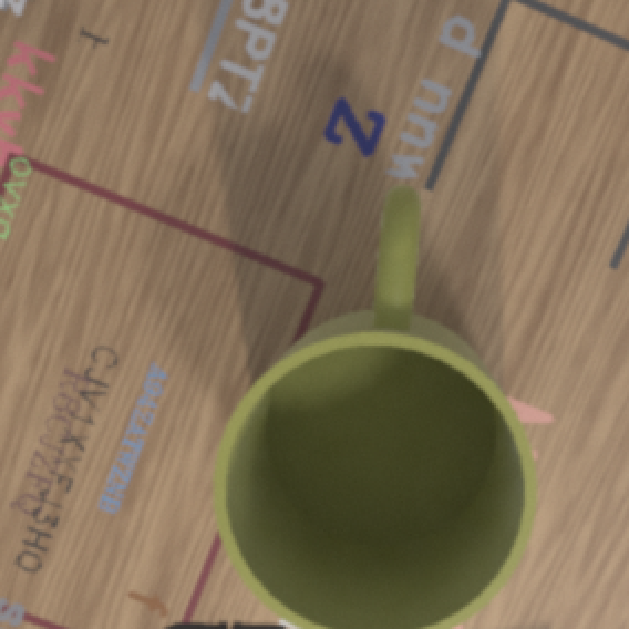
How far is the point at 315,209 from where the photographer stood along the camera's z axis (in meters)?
0.33

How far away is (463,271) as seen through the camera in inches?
12.80

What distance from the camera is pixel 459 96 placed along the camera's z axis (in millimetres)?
321

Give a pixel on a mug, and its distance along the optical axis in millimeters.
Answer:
[377,470], 328 millimeters

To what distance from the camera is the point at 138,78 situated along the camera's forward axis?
12.96 inches

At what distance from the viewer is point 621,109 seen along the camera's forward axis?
318mm

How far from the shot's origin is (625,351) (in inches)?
12.70

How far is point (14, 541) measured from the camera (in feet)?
1.13
